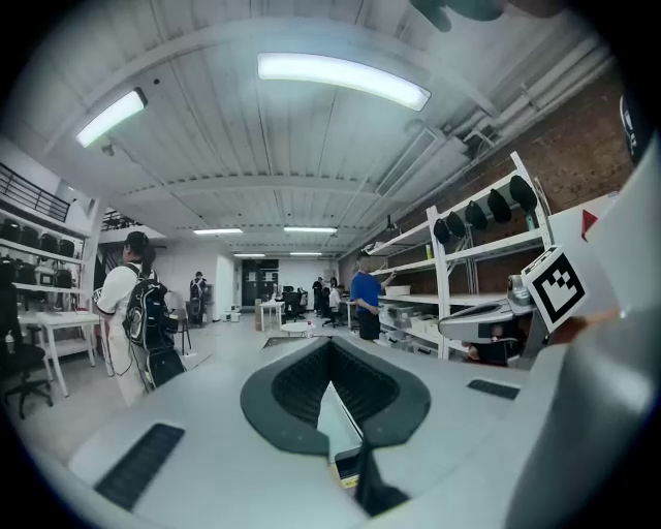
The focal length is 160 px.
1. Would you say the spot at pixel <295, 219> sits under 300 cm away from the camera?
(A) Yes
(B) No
B
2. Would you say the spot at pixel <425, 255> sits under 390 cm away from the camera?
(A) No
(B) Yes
B
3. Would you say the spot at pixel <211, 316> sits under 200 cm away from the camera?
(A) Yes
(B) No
B
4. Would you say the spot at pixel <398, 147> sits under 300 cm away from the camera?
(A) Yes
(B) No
A
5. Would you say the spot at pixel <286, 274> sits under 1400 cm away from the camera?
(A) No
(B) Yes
B
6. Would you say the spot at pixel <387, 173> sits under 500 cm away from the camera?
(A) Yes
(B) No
A
